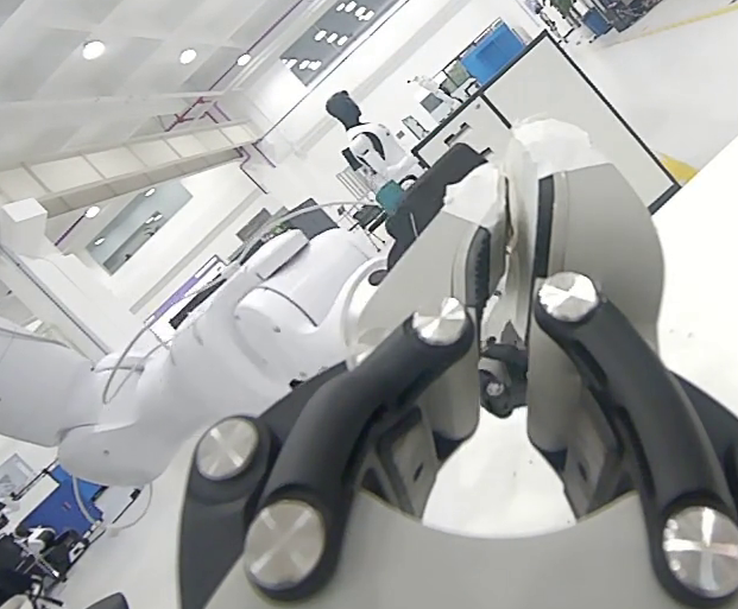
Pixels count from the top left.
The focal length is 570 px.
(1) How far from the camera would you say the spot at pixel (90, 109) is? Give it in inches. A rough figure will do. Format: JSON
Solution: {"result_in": 224}
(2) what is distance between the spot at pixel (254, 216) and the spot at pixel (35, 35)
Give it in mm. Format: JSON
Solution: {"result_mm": 2597}
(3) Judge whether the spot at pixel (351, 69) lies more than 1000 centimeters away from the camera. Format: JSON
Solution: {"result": false}
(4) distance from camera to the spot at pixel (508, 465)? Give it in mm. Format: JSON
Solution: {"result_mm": 516}
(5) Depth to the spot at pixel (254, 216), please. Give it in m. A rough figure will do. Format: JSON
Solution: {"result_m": 6.24}
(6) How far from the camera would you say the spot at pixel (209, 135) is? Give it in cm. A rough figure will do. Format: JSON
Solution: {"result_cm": 653}
